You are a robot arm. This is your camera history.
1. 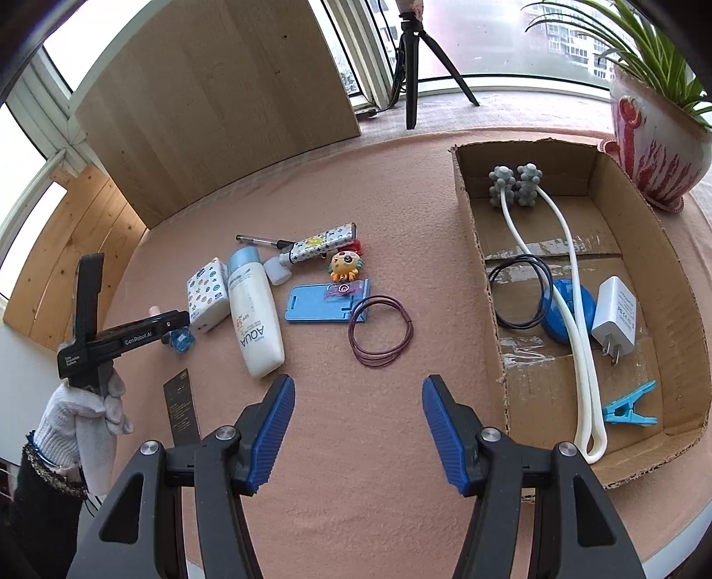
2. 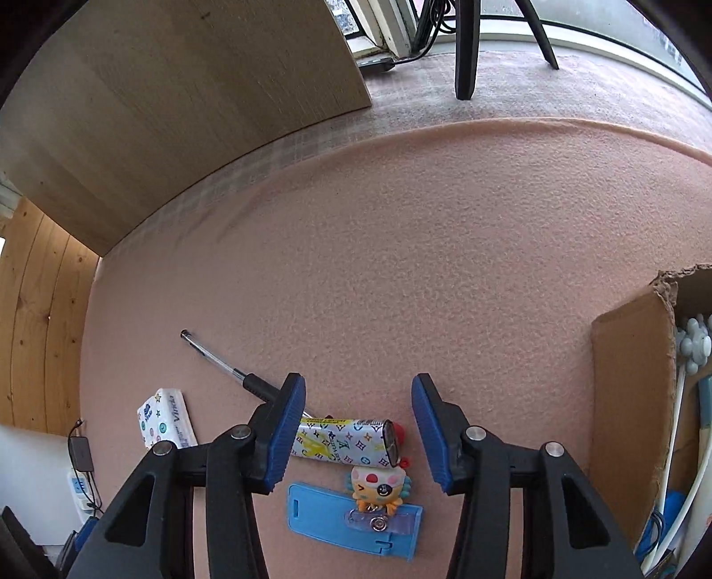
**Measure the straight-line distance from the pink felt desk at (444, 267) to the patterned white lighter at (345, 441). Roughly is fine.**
96 mm

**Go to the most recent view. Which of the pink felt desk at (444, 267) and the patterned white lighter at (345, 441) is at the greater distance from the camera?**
the pink felt desk

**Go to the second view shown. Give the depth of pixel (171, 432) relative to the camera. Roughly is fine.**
146 mm

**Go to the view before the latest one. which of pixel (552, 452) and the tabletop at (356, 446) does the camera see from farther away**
the tabletop at (356, 446)

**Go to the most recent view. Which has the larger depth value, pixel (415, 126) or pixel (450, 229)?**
pixel (415, 126)

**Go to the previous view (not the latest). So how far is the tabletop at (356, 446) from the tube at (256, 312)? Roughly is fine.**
138 mm

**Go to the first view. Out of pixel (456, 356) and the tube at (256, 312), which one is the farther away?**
the tube at (256, 312)

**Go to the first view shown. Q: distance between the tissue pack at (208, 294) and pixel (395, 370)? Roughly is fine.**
205 mm

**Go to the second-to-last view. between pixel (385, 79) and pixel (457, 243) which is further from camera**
pixel (385, 79)

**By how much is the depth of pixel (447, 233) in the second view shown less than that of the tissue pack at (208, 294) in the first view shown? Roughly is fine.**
121 mm

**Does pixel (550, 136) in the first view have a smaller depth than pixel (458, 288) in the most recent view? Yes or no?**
no

